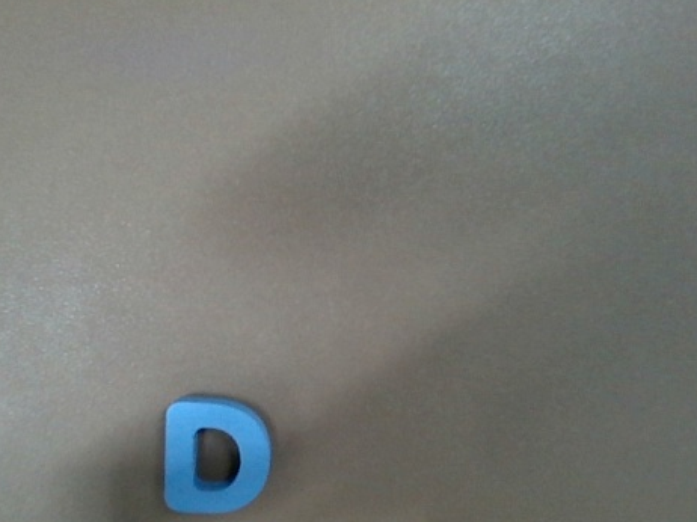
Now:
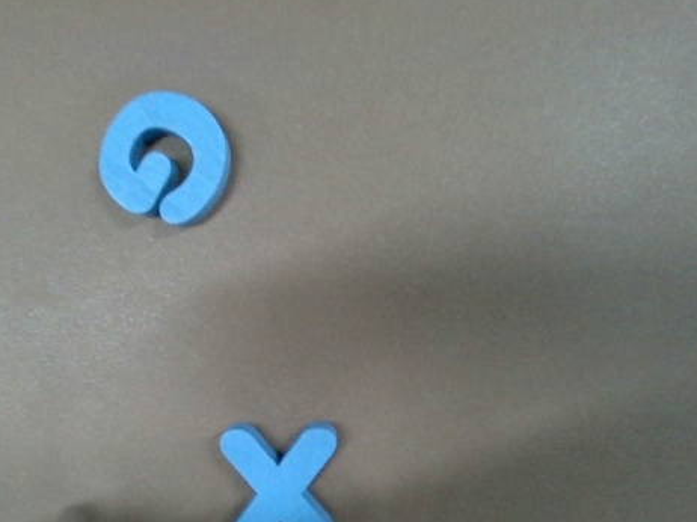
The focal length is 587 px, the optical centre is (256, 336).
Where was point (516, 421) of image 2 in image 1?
out of view
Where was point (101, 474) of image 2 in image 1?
out of view
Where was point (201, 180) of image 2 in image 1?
out of view
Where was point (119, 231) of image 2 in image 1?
out of view
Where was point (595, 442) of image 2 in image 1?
out of view
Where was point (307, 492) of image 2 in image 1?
out of view
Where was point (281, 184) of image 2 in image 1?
out of view
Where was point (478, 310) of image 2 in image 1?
[91, 460]
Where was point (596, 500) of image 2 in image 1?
out of view
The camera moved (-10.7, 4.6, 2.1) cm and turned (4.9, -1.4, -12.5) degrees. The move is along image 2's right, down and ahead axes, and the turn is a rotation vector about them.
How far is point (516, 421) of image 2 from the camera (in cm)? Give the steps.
Match in image 1: out of view, so can't triangulate
Estimated depth ≈ 14.6 cm
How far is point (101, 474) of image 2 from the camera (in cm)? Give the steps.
Match in image 1: out of view, so can't triangulate
Estimated depth ≈ 15.6 cm
